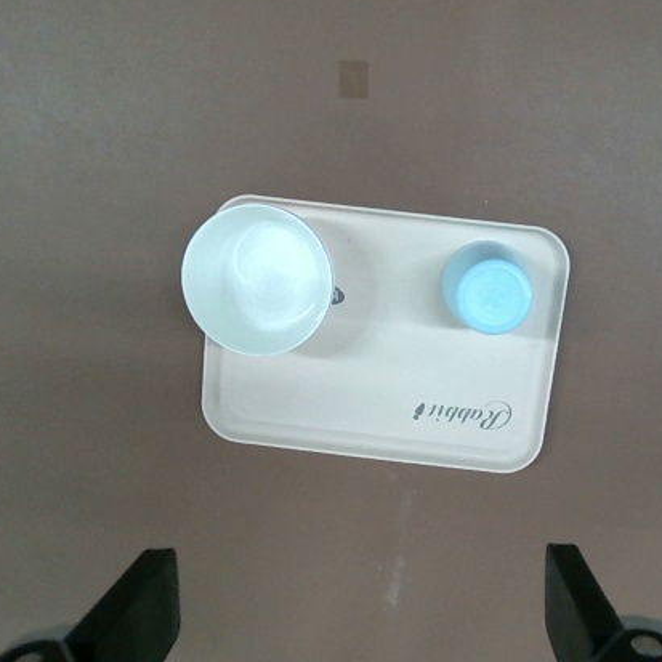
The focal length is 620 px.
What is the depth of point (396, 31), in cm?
50.5
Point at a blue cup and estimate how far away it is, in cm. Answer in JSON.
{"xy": [486, 284], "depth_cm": 45.2}
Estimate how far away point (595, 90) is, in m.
0.508
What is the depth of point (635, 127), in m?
0.512
